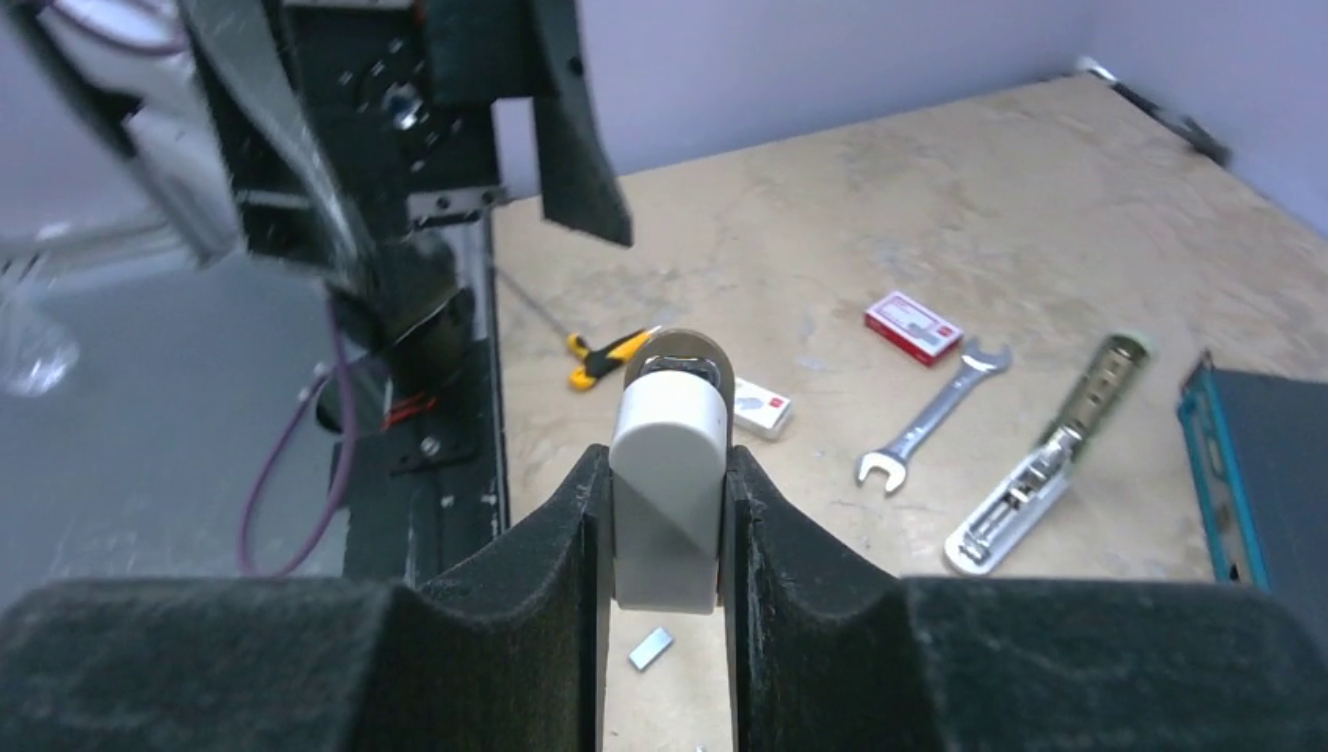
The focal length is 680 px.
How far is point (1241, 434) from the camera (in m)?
0.41
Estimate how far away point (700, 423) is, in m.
0.12
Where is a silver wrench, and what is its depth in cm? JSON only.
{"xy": [984, 364], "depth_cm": 51.8}
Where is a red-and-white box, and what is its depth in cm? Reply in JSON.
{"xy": [901, 320], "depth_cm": 54.4}
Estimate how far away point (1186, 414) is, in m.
0.46
